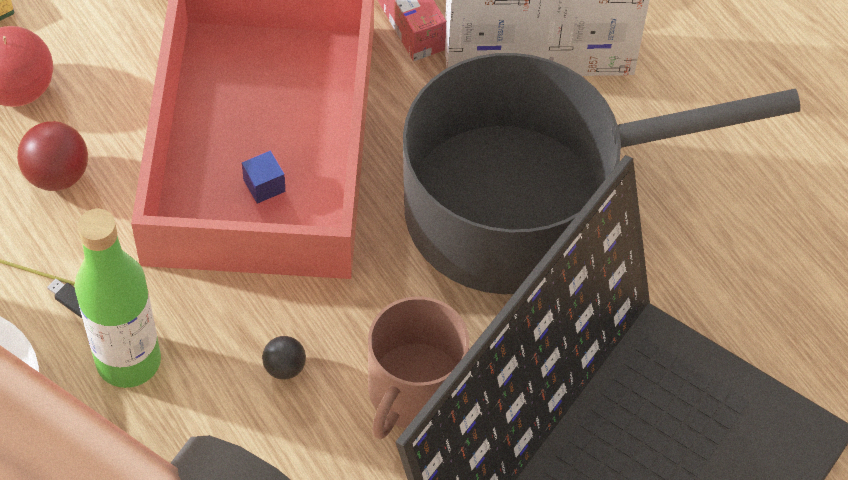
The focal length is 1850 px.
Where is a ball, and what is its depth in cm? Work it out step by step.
Position in the image: (284, 357)
Endpoints: (262, 358), (305, 358)
Apparent span = 305 - 262 = 43 px
Real span ≈ 3.9 cm
Distance from the camera = focal length · real span / apparent span = 1850 · 3.9 / 43 = 167.8 cm
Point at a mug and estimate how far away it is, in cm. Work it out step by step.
Position in the image: (411, 355)
Endpoints: (370, 398), (445, 304)
Apparent span = √((445 - 370)² + (398 - 304)²) = 120 px
Real span ≈ 11.1 cm
Distance from the camera = focal length · real span / apparent span = 1850 · 11.1 / 120 = 171.1 cm
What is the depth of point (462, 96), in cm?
178.1
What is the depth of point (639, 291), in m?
1.69
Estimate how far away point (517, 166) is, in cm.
181.2
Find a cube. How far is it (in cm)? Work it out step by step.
Position in the image: (263, 177)
Endpoints: (255, 157), (272, 196)
Apparent span = √((272 - 255)² + (196 - 157)²) = 43 px
Real span ≈ 4.0 cm
Distance from the camera = focal length · real span / apparent span = 1850 · 4.0 / 43 = 172.1 cm
